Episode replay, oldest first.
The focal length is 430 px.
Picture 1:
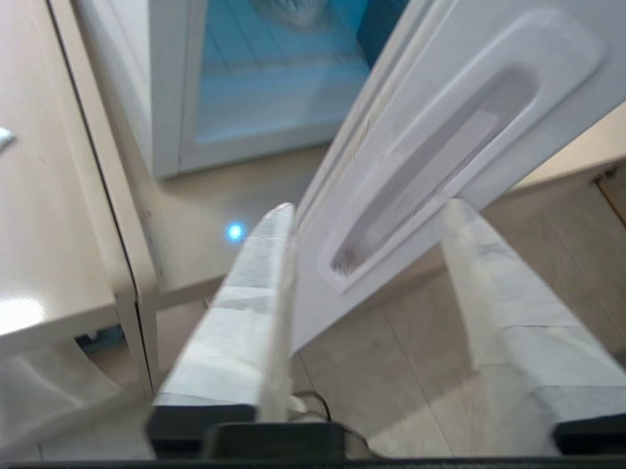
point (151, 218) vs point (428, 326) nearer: Point (151, 218).
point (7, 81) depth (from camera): 381mm.
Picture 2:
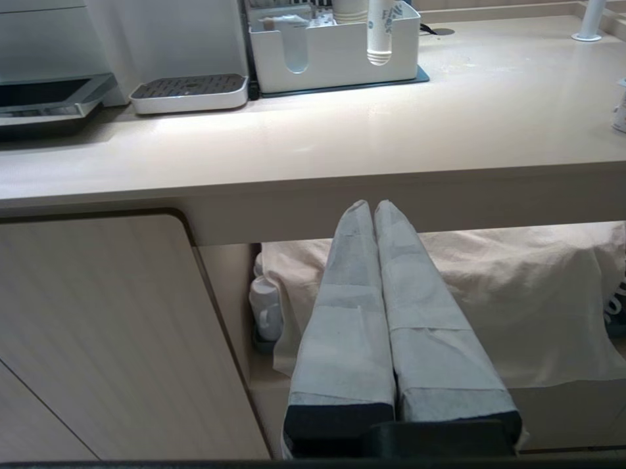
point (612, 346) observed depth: 821mm.
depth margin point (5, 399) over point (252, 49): 182mm.
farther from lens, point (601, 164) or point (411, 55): Point (411, 55).
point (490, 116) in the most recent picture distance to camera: 632mm.
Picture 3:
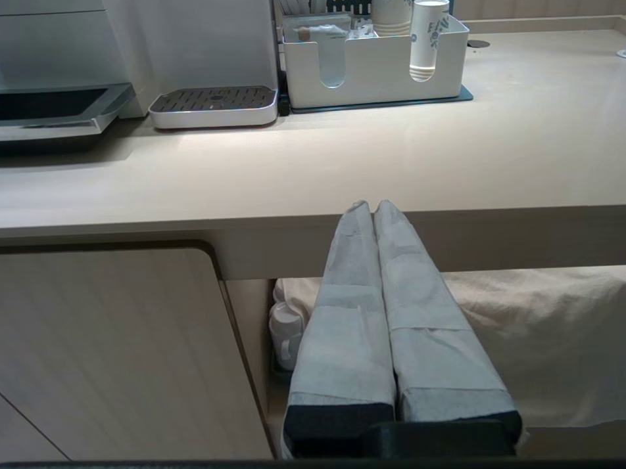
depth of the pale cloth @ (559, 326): 753mm.
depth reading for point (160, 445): 846mm.
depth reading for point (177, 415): 762mm.
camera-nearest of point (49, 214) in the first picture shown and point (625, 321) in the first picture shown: Point (49, 214) in the first picture shown.
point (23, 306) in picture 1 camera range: 309mm.
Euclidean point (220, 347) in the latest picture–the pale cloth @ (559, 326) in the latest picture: 597mm.
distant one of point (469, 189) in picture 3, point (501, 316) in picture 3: Point (501, 316) in picture 3.
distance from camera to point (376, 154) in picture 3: 572mm.
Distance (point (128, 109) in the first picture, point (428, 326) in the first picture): 1225mm.
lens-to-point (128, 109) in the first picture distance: 373mm.
